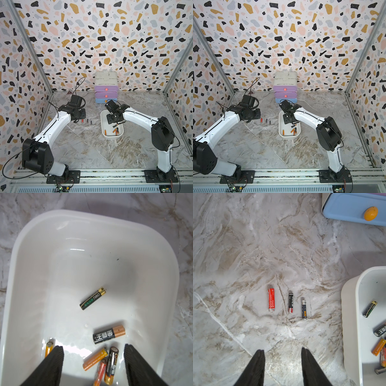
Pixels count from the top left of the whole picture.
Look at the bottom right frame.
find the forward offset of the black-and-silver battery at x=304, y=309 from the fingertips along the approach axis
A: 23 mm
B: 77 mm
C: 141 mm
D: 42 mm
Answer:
C
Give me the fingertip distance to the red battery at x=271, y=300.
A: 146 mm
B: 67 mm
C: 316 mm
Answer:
A
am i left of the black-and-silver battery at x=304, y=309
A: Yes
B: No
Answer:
A
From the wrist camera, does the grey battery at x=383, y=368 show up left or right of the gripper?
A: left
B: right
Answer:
B
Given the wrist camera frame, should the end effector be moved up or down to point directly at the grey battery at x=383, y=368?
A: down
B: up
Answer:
A
